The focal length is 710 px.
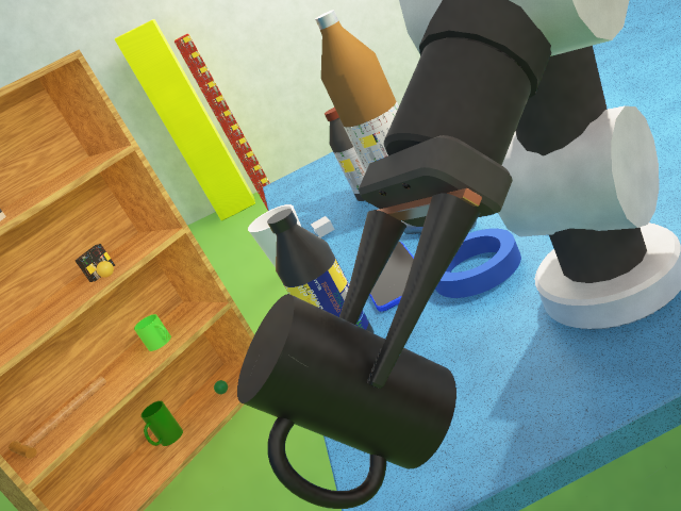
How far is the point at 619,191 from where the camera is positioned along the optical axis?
0.58 m

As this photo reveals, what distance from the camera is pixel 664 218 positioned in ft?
2.49

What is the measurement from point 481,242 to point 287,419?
524 mm

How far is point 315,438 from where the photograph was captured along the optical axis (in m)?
1.82

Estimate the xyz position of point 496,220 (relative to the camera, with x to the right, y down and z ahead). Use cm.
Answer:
(20.7, -4.6, 93.7)

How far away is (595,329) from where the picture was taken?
25.71 inches

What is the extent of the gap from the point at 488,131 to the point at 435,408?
16.5cm

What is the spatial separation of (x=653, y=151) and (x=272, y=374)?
1.457ft

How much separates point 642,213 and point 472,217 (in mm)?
291

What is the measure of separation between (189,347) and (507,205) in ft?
5.88

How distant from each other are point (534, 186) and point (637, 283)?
0.417 ft

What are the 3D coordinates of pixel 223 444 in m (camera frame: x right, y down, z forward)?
(-0.321, 0.522, 1.993)

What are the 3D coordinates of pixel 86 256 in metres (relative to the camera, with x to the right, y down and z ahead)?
(-0.666, 0.001, 1.914)

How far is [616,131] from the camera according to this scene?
58.0cm

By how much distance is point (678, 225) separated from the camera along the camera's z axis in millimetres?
737

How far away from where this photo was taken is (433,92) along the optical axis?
0.42 m

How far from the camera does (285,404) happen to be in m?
0.38

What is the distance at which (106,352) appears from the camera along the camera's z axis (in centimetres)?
209.9
